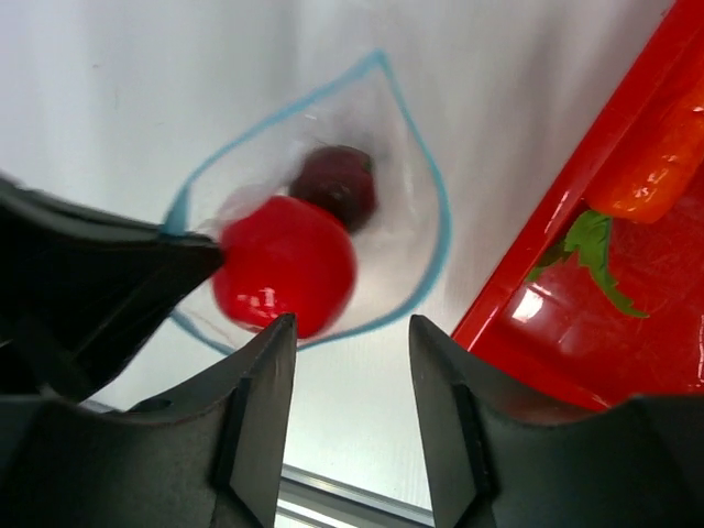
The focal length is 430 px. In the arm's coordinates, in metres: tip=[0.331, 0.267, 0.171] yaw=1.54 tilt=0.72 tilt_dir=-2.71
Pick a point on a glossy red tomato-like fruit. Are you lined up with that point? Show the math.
Glossy red tomato-like fruit: pixel (284, 264)
Where the gripper would land, going straight down: (439, 243)
Error right in the picture ≈ -0.049 m
Error up in the picture ≈ 0.008 m (as if seen from straight overhead; perspective puts the point's pixel below the landing spot)
Picture right, in the arm's axes = (cos(yaw), sin(yaw)) = (cos(1.54), sin(1.54)) = (0.031, 1.000)
Picture up, in the arm's axes = (-sin(yaw), cos(yaw)) = (-1.000, 0.031)
Move = error right × picture right + error up × picture up = -0.049 × (0.031, 1.000) + 0.008 × (-1.000, 0.031) = (-0.010, -0.049) m
Target = tip + move = (0.331, 0.267) + (-0.010, -0.049) = (0.321, 0.218) m
Length of the move = √((-0.010)² + (-0.049)²) = 0.050 m
Lined up (within 0.02 m)? 0.050 ≥ 0.02, so no
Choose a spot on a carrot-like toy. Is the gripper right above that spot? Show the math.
Carrot-like toy: pixel (649, 165)
Where the gripper would land, going straight down: (439, 243)
Error right in the picture ≈ 0.106 m
Error up in the picture ≈ 0.052 m
Picture right, in the arm's axes = (cos(yaw), sin(yaw)) = (cos(1.54), sin(1.54)) = (0.031, 1.000)
Picture up, in the arm's axes = (-sin(yaw), cos(yaw)) = (-1.000, 0.031)
Move = error right × picture right + error up × picture up = 0.106 × (0.031, 1.000) + 0.052 × (-1.000, 0.031) = (-0.049, 0.108) m
Target = tip + move = (0.331, 0.267) + (-0.049, 0.108) = (0.282, 0.375) m
Length of the move = √((-0.049)² + 0.108²) = 0.119 m
Lined up (within 0.02 m)? 0.119 ≥ 0.02, so no
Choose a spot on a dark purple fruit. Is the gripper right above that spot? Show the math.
Dark purple fruit: pixel (336, 182)
Where the gripper would land, going straight down: (439, 243)
Error right in the picture ≈ -0.049 m
Error up in the picture ≈ 0.044 m
Picture right, in the arm's axes = (cos(yaw), sin(yaw)) = (cos(1.54), sin(1.54)) = (0.031, 1.000)
Picture up, in the arm's axes = (-sin(yaw), cos(yaw)) = (-1.000, 0.031)
Move = error right × picture right + error up × picture up = -0.049 × (0.031, 1.000) + 0.044 × (-1.000, 0.031) = (-0.046, -0.048) m
Target = tip + move = (0.331, 0.267) + (-0.046, -0.048) = (0.285, 0.219) m
Length of the move = √((-0.046)² + (-0.048)²) = 0.066 m
Lined up (within 0.02 m)? 0.066 ≥ 0.02, so no
